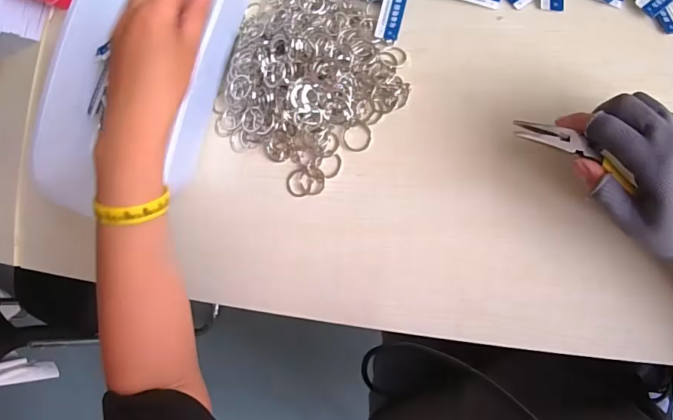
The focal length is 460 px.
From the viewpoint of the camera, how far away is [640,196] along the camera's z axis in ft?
0.816

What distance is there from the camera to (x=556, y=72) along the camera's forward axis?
338 millimetres

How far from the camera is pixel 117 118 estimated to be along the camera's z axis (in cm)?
28.2

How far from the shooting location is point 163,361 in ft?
1.042

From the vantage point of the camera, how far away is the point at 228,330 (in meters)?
1.205

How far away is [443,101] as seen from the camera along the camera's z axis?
37.0 centimetres

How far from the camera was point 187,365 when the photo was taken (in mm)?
350

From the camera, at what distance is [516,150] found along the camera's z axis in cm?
34.7

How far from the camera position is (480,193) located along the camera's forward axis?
355 mm
